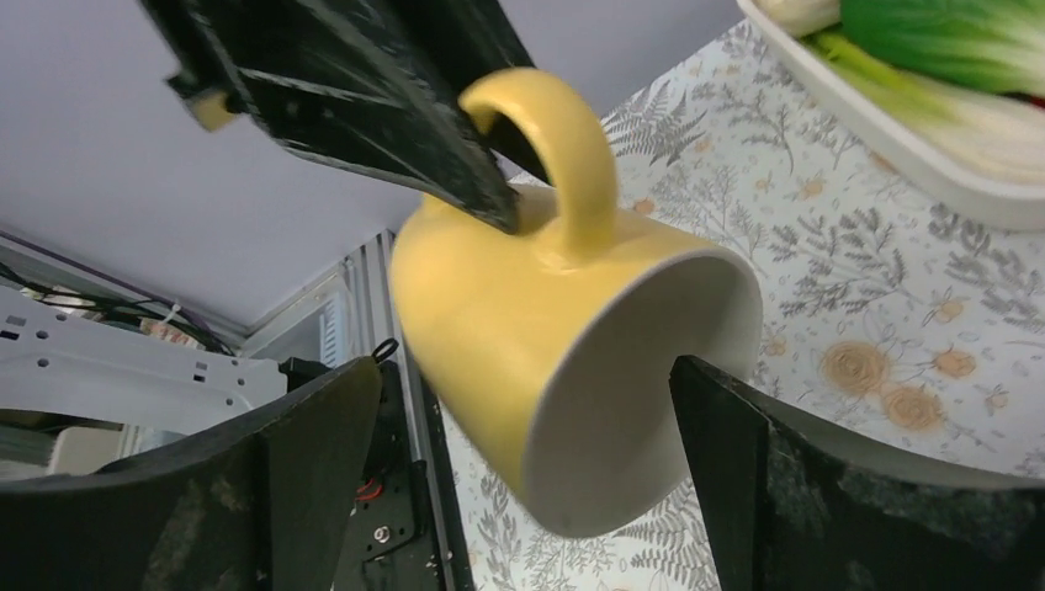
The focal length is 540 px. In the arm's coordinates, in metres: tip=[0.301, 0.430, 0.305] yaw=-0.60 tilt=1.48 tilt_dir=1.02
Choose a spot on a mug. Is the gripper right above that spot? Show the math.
Mug: pixel (553, 314)
Going straight down, the gripper lands at: (524, 366)
Gap right in the picture: about 0.029 m
Gap up in the picture: about -0.012 m, ignoring height (the point only appears above the landing spot because of the viewpoint)
Picture right, in the arm's axes = (cos(yaw), sin(yaw)) = (cos(-0.60), sin(-0.60)) = (0.825, -0.565)
Picture up, in the arm's axes = (-sin(yaw), cos(yaw)) = (0.565, 0.825)
Move = gap right * picture right + gap up * picture up = 0.029 * (0.825, -0.565) + (-0.012) * (0.565, 0.825) = (0.017, -0.026) m
Target = tip + move = (0.301, 0.430) + (0.017, -0.026) = (0.318, 0.404) m
Length of the move = sqrt(0.017^2 + (-0.026)^2) = 0.031 m
Lined up (within 0.02 m)? 0.031 >= 0.02, so no
